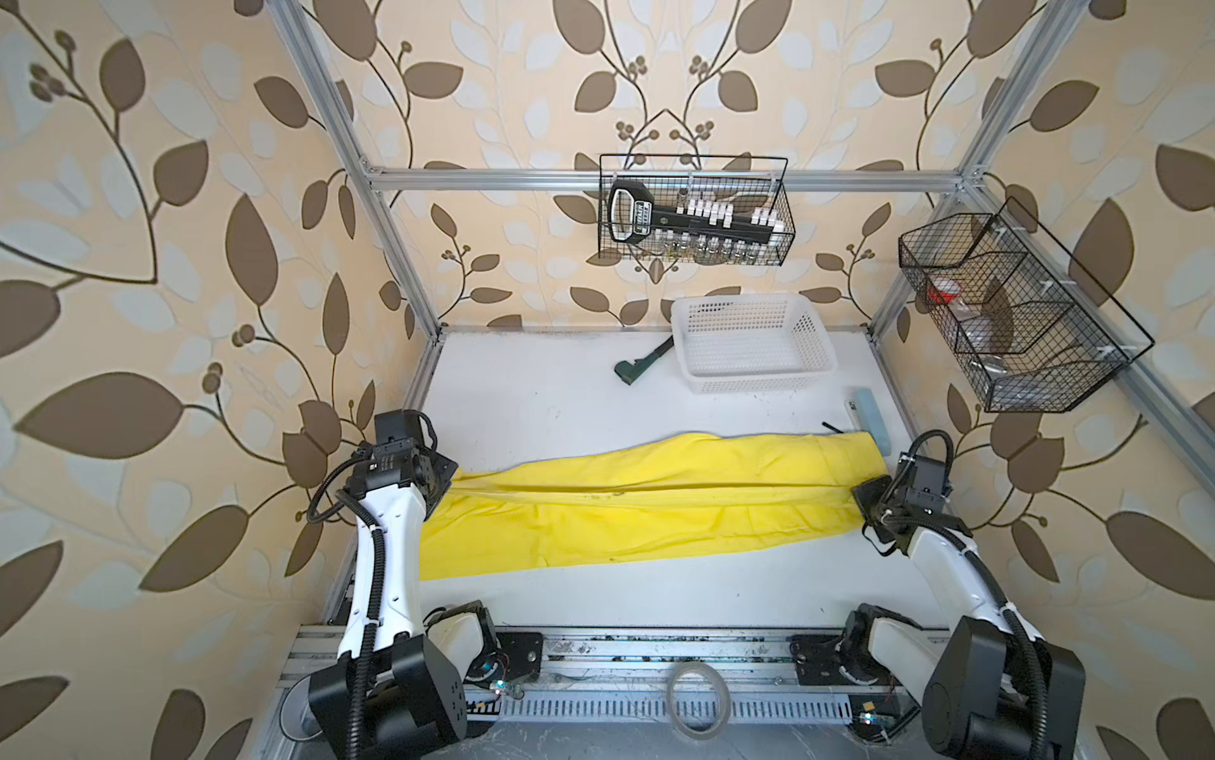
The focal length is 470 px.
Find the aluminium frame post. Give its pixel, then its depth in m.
(1059, 17), 0.719 m
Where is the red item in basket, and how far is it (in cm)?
(933, 293), 83.6 cm
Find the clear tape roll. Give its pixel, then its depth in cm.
(724, 697), 68.6 cm
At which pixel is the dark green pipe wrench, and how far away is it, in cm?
(628, 371), 113.1 cm
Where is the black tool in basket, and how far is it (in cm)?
(635, 215), 86.6 cm
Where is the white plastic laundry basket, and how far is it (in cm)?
(749, 342), 120.7 cm
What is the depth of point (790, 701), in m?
0.722
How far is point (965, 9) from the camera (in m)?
0.738
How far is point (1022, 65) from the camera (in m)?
0.780
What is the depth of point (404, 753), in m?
0.404
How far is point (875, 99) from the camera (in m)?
0.836
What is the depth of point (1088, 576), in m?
0.712
